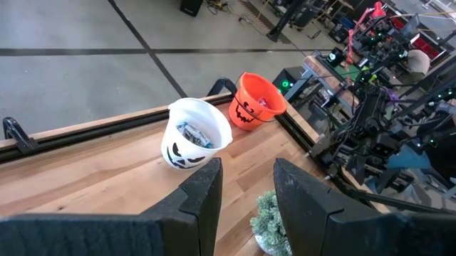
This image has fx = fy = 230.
TCP to the white bucket at <186, 156> along tool axis:
13.7 in
the white bucket at <186, 156> offset from gripper (L/R):
left by 4.1 in
